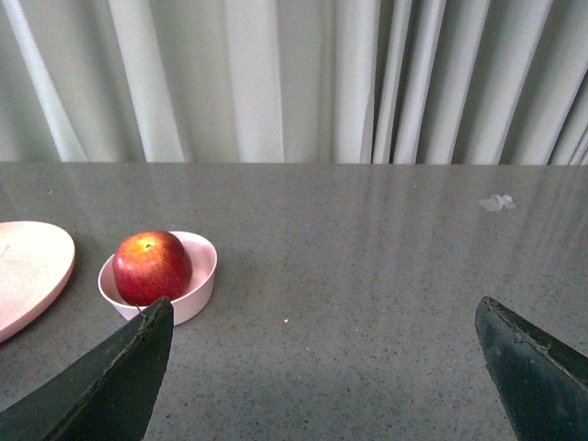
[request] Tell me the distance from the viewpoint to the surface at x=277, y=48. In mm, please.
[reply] Close to 576 millimetres.
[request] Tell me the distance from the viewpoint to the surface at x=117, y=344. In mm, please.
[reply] Close to 78 millimetres.
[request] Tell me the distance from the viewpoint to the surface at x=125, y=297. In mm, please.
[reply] Close to 348 millimetres.
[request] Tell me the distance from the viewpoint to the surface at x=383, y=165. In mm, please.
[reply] Close to 691 millimetres.
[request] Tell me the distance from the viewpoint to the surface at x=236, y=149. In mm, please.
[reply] Close to 707 millimetres.
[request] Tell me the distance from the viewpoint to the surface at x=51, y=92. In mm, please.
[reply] Close to 631 millimetres.
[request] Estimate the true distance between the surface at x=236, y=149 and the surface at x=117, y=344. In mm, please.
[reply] 657 millimetres
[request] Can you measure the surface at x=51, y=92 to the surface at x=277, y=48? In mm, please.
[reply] Straight line: 401 millimetres.
